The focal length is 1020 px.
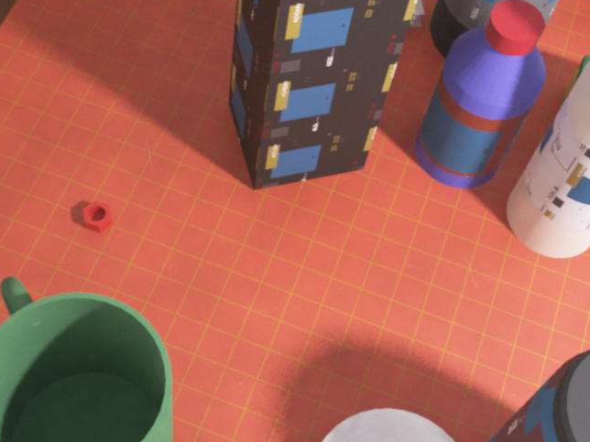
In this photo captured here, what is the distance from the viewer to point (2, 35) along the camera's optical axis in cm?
68.4

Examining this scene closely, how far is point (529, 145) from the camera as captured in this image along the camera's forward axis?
0.686 meters

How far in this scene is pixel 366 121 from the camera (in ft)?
1.997

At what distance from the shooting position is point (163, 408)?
463 millimetres

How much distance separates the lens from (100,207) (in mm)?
622

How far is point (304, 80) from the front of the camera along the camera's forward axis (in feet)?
1.812

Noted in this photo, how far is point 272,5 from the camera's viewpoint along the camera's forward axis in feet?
1.650

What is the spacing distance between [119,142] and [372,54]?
0.192m

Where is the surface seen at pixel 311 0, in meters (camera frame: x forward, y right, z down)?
(0.492, 0.008, -0.107)

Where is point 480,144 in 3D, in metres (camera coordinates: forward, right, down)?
(0.617, 0.112, -0.047)

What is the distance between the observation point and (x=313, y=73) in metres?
0.548

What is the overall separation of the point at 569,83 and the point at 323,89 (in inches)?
8.65

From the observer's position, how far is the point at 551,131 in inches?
22.97

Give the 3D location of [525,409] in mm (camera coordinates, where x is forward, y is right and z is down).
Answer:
(494, 111, 91)
